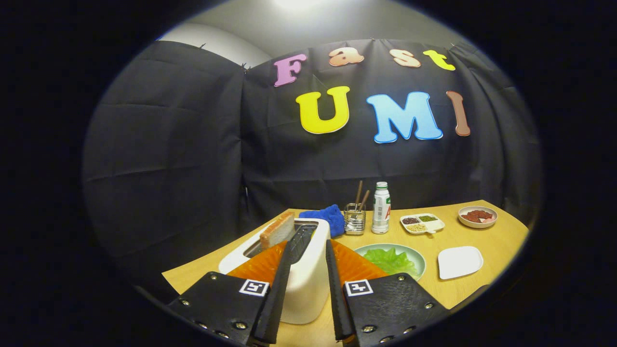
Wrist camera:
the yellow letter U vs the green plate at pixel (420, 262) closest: the green plate
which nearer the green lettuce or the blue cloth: the green lettuce
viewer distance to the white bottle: 47.2 cm
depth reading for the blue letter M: 58.2 cm
